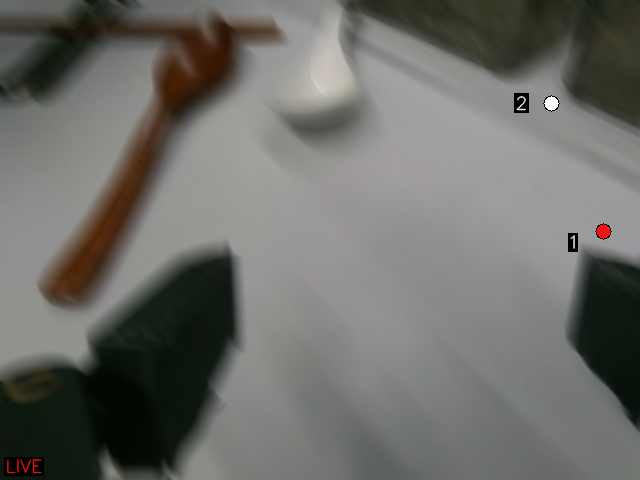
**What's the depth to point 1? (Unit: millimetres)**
144

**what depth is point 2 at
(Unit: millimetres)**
192

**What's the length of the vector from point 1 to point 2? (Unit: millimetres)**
78

